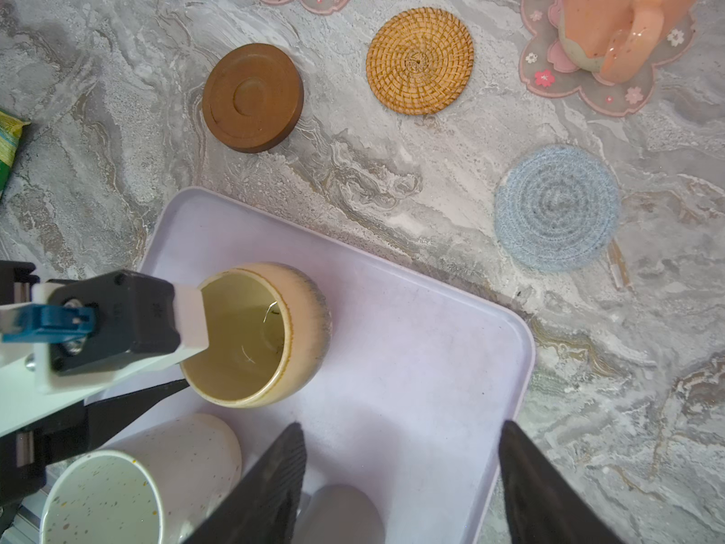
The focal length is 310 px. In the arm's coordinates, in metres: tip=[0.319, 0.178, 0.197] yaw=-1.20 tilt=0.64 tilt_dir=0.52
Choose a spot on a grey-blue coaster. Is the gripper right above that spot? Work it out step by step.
Grey-blue coaster: pixel (557, 207)
Going straight down, the gripper lands at: (421, 364)
Offset right in the picture: about 0.122 m
Offset up in the picture: about 0.130 m
Picture right, in the arm's axes = (cos(yaw), sin(yaw)) = (cos(-1.20), sin(-1.20)) = (0.362, -0.932)
Picture up, in the arm's axes = (-sin(yaw), cos(yaw)) = (0.932, 0.362)
Move = offset right * picture right + offset up * picture up = 0.122 * (0.362, -0.932) + 0.130 * (0.932, 0.362) = (0.165, -0.067) m
Target = tip + move = (0.319, 0.178) + (0.165, -0.067) = (0.484, 0.111) m
Length of the move = sqrt(0.165^2 + (-0.067)^2) = 0.178 m
Lined up (within 0.02 m)? 0.178 >= 0.02, so no
